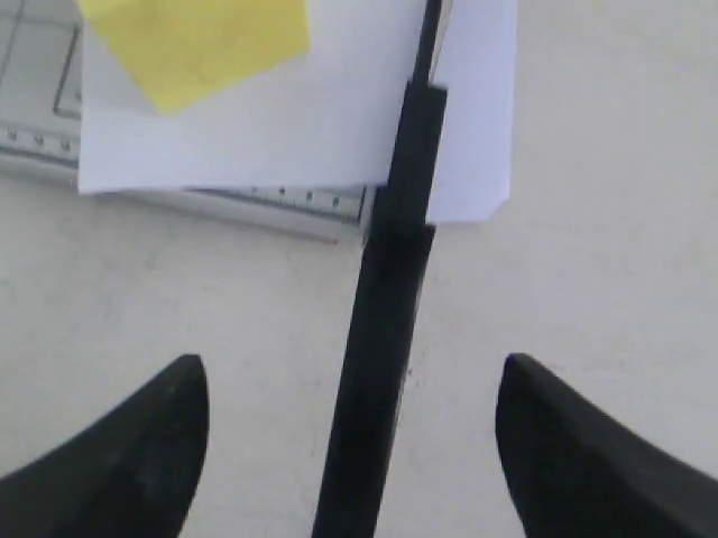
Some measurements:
Input: What is the direct line distance between the cube @ (196,46) and the paper @ (282,124)? In cm, please. Roughly is fine. Return JSON.
Output: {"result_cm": 4}
Input: What is the direct line distance between point (600,522) and point (55,372)? In cm, please. Roughly is fine. Return JSON.
Output: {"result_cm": 22}
Input: What is the direct line distance between point (541,31) and point (134,418)? In cm, please. Roughly is fine. Return JSON.
Output: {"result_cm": 23}
Input: What is the direct line distance between point (140,86) and point (127,249)? In cm, please. Roughly is fine. Return JSON.
Output: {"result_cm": 8}
Input: Distance from camera to point (55,372): does it exceed 10 cm? Return JSON.
Output: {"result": true}
Input: Does point (600,522) appear closer to the camera than the cube @ (196,46) in this picture? Return JSON.
Output: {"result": true}
Input: Is distance camera to the paper @ (282,124) smaller than 10 cm? Return JSON.
Output: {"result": false}
